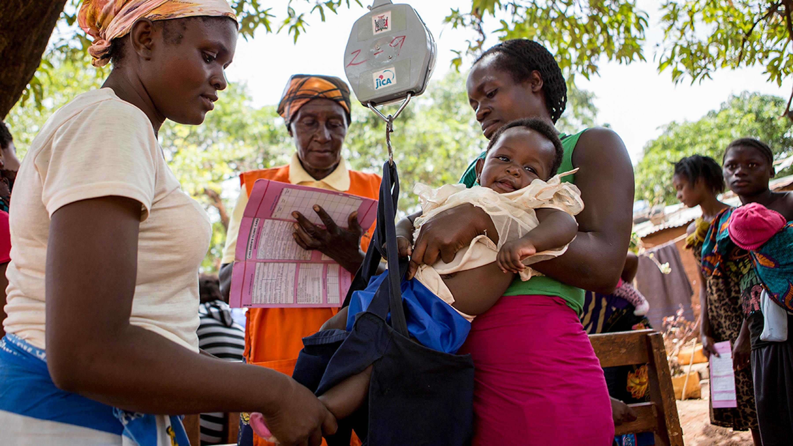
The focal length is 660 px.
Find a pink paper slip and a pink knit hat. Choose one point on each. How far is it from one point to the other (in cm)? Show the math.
Pink paper slip: pixel (280, 252), depth ≈ 165.1 cm
Pink knit hat: pixel (754, 225), depth ≈ 218.3 cm
Offset across the image ≈ 146.9 cm
Depth offset = 218.3 - 165.1 = 53.2 cm
Distance = sqrt(offset across the image^2 + depth offset^2) = sqrt(146.9^2 + 53.2^2) = 156.2 cm
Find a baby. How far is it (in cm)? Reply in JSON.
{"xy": [486, 257], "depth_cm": 117.9}
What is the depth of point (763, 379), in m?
2.258
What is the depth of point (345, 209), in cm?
165.2
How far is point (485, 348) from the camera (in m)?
1.179
